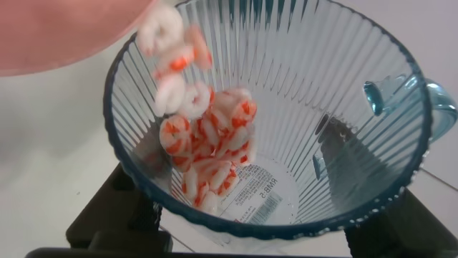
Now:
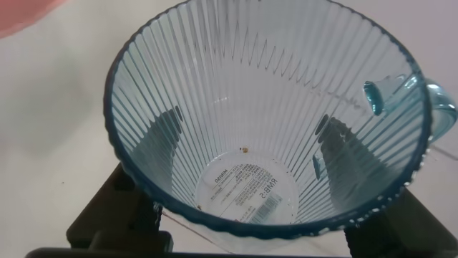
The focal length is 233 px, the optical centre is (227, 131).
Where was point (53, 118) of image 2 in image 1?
[82, 130]
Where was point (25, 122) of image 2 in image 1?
[59, 132]
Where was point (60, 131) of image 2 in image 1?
[85, 143]
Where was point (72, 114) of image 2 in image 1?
[99, 127]
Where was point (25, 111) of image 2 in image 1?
[61, 122]
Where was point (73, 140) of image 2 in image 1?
[94, 153]
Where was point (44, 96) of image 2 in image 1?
[79, 109]
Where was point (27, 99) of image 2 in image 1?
[65, 112]
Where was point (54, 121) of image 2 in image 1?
[82, 133]
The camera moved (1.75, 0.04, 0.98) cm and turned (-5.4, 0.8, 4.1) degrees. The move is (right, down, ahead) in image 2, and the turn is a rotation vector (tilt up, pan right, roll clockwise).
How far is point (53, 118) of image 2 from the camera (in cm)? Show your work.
Match in image 1: (82, 130)
Lens distortion: small
Without the rotation = (82, 130) rotated by (5.4, -0.8, -4.1) degrees = (77, 119)
Parallax in x = 77 - 53 = 24 px
Pixels from centre = 77 - 227 = -150 px
Depth = (focal length * move right - pixels from centre * move ahead) / parallax = (233 * 1.75 - (-150) * 0.98) / 24 = (407.75 - (-147)) / 24 = 554.75 / 24 = 23.1 cm
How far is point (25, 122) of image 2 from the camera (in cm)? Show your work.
Match in image 1: (59, 132)
Lens distortion: small
Without the rotation = (59, 132) rotated by (5.4, -0.8, -4.1) degrees = (53, 122)
Parallax in x = 53 - 25 = 28 px
Pixels from centre = 53 - 227 = -174 px
Depth = (focal length * move right - pixels from centre * move ahead) / parallax = (233 * 1.75 - (-174) * 0.98) / 28 = (407.75 - (-170.52)) / 28 = 578.27 / 28 = 20.7 cm
